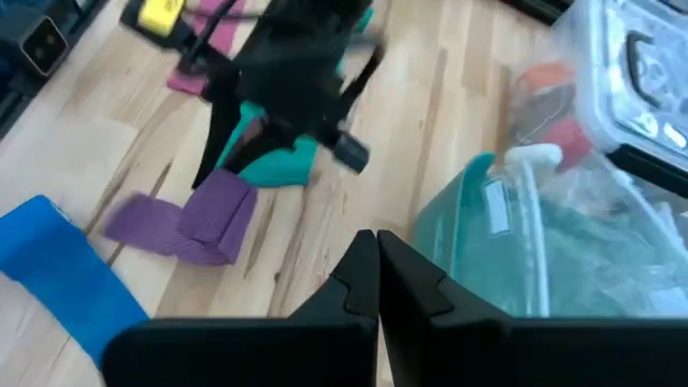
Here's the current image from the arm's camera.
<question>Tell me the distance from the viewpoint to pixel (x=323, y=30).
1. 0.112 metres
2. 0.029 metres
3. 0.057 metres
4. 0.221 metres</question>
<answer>4</answer>
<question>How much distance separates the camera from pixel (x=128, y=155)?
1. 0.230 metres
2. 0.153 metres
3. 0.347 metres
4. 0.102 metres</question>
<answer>3</answer>
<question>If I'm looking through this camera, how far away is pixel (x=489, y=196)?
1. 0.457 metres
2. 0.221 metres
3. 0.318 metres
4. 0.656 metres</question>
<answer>3</answer>
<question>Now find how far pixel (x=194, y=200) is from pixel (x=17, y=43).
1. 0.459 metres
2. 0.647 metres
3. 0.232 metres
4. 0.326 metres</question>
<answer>3</answer>
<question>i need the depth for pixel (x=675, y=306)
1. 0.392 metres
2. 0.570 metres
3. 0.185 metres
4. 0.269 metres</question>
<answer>4</answer>
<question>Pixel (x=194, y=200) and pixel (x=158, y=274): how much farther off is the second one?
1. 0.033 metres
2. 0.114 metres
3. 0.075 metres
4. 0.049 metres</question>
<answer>3</answer>
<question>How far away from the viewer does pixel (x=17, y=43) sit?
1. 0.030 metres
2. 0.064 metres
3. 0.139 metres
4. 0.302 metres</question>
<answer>4</answer>
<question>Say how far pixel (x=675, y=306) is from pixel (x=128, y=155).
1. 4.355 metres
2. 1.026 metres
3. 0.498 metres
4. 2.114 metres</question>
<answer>3</answer>
